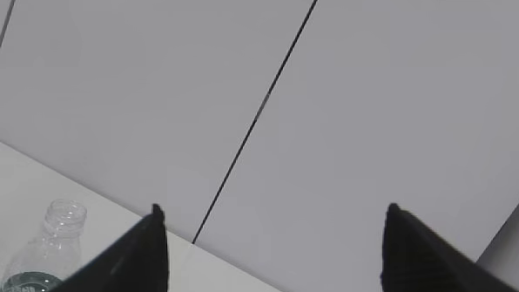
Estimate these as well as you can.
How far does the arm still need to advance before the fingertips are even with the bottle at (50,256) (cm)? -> 19.5
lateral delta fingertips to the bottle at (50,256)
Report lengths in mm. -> left 184
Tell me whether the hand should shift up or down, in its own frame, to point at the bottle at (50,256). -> down
